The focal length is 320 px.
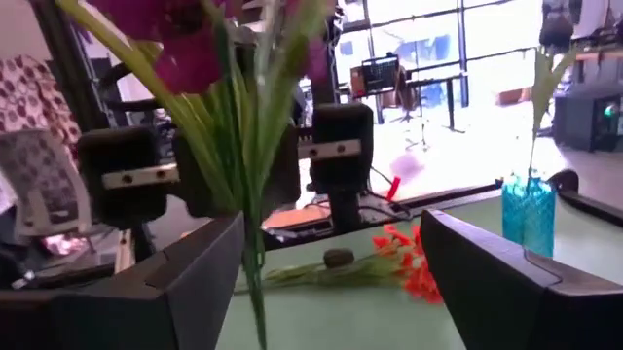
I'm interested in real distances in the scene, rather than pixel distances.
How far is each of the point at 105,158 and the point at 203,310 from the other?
0.549 feet

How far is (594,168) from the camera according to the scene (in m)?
2.541

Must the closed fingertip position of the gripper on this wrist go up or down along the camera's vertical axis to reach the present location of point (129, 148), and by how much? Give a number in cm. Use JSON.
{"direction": "up", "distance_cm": 3.4}

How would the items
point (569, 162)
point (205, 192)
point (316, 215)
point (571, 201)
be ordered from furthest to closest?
point (569, 162), point (316, 215), point (571, 201), point (205, 192)

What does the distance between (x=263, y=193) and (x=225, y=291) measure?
8.4 centimetres

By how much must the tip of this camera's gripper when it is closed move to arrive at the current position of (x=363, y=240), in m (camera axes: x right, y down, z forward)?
(0.080, 0.098, 0.437)

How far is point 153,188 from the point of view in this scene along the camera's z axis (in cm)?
20.9

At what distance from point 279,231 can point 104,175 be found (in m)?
0.432

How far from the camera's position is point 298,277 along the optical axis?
0.475m

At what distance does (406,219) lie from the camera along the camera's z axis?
578 mm

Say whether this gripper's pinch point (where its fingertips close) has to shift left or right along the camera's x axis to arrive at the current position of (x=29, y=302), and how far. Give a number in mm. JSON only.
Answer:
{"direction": "left", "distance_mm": 41}

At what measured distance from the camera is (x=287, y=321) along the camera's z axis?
1.327ft

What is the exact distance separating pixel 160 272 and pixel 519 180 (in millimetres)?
436

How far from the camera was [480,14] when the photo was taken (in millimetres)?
4050

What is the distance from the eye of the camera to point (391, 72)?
396.3cm

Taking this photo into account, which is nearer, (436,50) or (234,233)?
(234,233)

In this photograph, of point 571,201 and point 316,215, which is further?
point 316,215

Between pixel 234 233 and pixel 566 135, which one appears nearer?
pixel 234 233

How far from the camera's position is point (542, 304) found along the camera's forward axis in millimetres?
60

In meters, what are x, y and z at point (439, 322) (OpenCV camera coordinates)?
(0.146, 0.169, 0.357)

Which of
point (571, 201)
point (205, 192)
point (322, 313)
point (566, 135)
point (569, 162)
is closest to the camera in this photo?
point (205, 192)

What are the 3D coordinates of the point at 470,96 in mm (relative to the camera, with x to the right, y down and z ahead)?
(2160, -1033, 4259)

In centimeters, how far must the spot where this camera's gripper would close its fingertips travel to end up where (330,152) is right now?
13.0

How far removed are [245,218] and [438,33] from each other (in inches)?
186.06

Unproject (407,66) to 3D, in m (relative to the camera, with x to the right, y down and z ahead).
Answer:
(1.306, -1.442, 4.275)

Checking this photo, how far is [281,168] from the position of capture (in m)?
0.204

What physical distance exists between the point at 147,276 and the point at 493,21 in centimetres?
505.2
